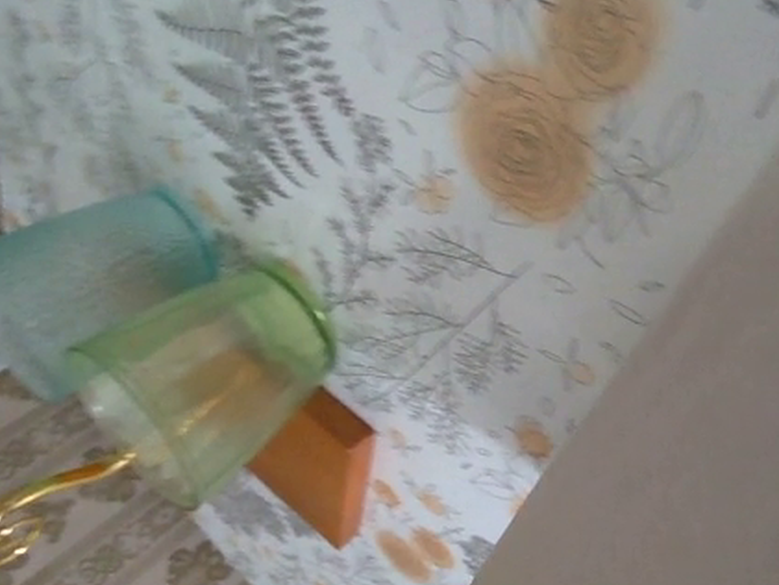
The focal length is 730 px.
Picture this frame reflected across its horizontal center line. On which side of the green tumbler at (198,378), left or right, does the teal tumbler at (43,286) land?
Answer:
left
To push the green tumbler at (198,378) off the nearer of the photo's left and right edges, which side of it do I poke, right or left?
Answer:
right
